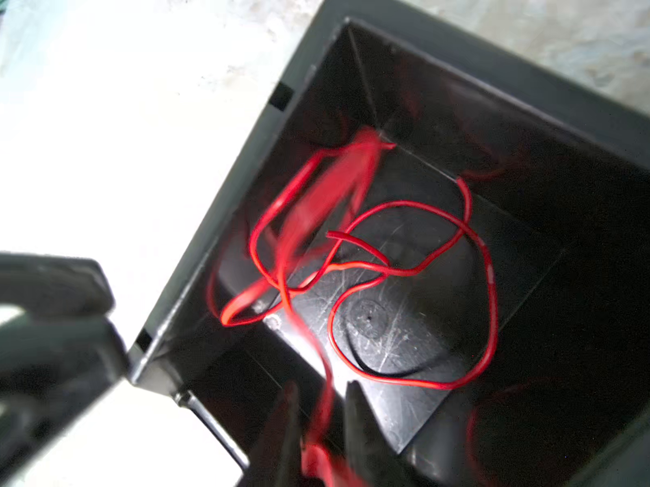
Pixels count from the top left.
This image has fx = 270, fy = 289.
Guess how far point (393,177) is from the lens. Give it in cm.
14.2
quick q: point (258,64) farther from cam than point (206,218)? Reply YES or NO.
YES
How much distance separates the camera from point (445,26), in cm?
7.2
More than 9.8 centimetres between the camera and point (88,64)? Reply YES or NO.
YES
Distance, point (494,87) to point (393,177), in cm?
7.3
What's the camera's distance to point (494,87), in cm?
6.9
